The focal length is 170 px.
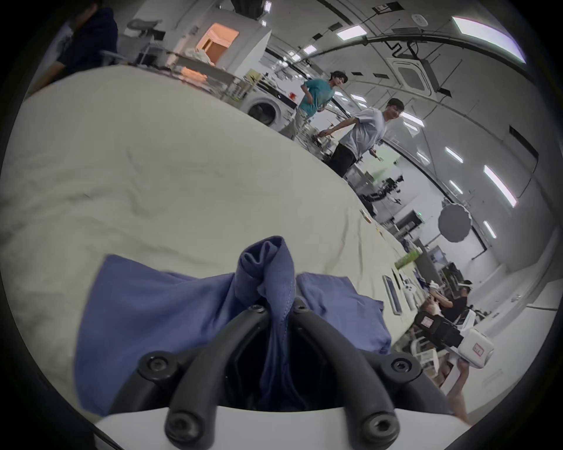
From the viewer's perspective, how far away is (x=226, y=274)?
0.171 m

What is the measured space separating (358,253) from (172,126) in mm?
622

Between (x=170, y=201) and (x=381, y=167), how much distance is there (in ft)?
19.558

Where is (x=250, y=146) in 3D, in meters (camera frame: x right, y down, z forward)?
(-0.098, -0.246, 0.478)

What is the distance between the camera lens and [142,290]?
0.274 feet

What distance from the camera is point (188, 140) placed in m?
0.295

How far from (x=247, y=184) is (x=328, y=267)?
241 mm

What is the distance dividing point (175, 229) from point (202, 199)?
0.237ft

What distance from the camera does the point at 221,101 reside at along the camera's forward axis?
701 mm

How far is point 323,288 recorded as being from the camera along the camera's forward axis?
0.855ft

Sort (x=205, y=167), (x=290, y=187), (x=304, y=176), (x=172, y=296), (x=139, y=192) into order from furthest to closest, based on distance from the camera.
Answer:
(x=304, y=176)
(x=290, y=187)
(x=205, y=167)
(x=139, y=192)
(x=172, y=296)

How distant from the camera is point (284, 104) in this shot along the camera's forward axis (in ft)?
5.420

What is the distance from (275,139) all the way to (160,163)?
0.654 m

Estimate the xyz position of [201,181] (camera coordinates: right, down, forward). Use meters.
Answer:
(-0.134, -0.072, 0.248)

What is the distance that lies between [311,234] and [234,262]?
214mm

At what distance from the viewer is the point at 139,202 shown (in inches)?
6.04

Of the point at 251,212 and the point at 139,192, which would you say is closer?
the point at 139,192

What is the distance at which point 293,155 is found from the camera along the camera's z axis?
750 mm

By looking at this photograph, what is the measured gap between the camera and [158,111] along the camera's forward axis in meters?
0.286

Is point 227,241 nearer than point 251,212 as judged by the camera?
Yes

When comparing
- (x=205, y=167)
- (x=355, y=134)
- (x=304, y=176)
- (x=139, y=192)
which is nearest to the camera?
(x=139, y=192)

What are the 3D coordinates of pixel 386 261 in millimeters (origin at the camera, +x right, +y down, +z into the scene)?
(493, 169, 677)

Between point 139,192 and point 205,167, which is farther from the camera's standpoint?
point 205,167
